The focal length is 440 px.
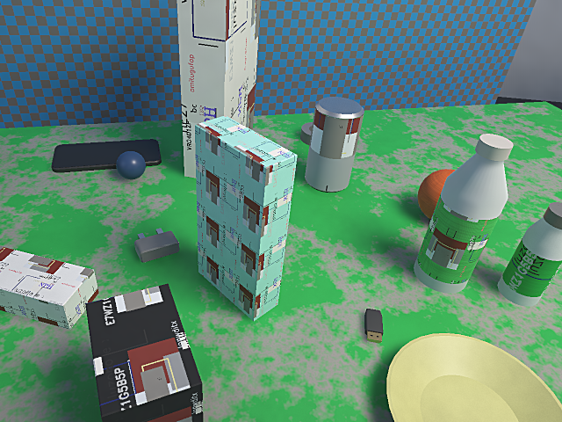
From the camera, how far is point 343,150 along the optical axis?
599 millimetres

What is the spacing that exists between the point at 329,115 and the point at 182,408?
15.88 inches

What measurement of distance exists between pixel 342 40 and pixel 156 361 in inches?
33.33

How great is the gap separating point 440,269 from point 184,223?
1.006ft

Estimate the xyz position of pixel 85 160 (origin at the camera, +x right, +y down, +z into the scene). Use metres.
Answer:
(-0.285, -0.074, 0.637)

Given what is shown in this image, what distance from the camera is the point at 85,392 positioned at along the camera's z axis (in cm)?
36.4

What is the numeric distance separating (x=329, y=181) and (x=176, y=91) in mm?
455

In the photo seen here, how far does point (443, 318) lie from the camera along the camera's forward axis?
46.8cm

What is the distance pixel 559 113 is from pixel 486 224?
2.333 feet

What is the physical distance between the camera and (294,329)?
1.436 ft

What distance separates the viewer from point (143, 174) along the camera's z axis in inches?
25.03

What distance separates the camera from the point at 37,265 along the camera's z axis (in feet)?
1.397

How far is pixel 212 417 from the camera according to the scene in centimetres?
35.8

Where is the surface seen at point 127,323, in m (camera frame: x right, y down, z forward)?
(-0.106, 0.078, 0.304)

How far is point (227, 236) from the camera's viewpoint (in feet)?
1.357

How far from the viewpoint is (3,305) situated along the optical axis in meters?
0.414

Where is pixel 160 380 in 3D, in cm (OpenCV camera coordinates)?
(-7.5, 10.5, 27.2)

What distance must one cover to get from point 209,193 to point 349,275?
19.6cm
